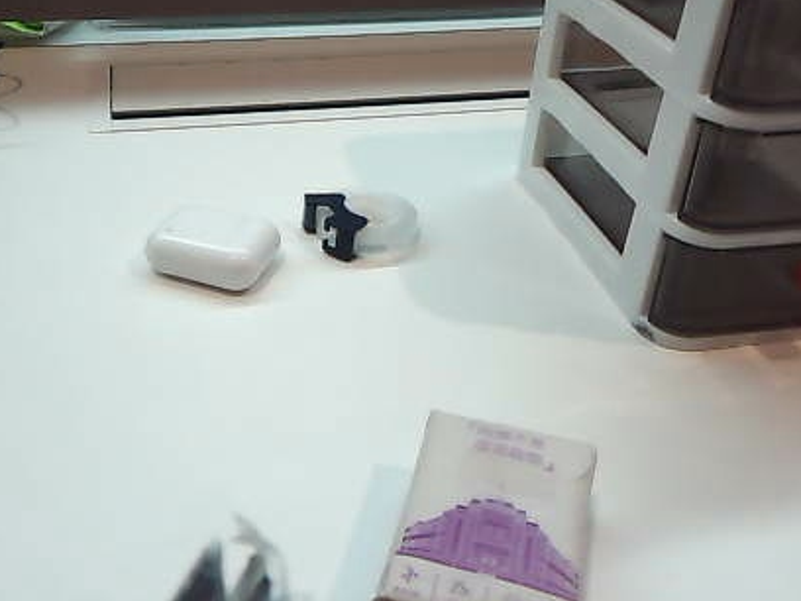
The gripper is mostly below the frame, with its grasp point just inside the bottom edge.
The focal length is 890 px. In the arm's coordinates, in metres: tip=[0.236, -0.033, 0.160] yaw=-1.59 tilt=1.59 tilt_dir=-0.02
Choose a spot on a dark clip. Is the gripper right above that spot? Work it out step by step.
Dark clip: at (360, 222)
Where the gripper would land: below the image
Error right in the image ≈ 0.024 m
Error up in the image ≈ 0.305 m
Image right, in the arm's axes = (cos(yaw), sin(yaw)) = (cos(-1.59), sin(-1.59)) = (-0.019, -1.000)
Image up, in the arm's axes = (-sin(yaw), cos(yaw)) = (1.000, -0.019)
Move = error right * image right + error up * image up = 0.024 * (-0.019, -1.000) + 0.305 * (1.000, -0.019) = (0.305, -0.030) m
Target = tip + move = (0.236, -0.033) + (0.305, -0.030) = (0.541, -0.063) m
Length of the move = sqrt(0.305^2 + (-0.030)^2) = 0.306 m
Lined up (within 0.02 m)? 0.306 >= 0.02, so no
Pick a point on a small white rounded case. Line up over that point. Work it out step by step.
Small white rounded case: at (211, 248)
Where the gripper would land: below the image
Error right in the image ≈ -0.042 m
Error up in the image ≈ 0.273 m
Image right, in the arm's axes = (cos(yaw), sin(yaw)) = (cos(-1.59), sin(-1.59)) = (-0.019, -1.000)
Image up, in the arm's axes = (-sin(yaw), cos(yaw)) = (1.000, -0.019)
Move = error right * image right + error up * image up = -0.042 * (-0.019, -1.000) + 0.273 * (1.000, -0.019) = (0.274, 0.037) m
Target = tip + move = (0.236, -0.033) + (0.274, 0.037) = (0.510, 0.004) m
Length of the move = sqrt(0.274^2 + 0.037^2) = 0.276 m
Lined up already (within 0.02 m)? 0.276 >= 0.02, so no
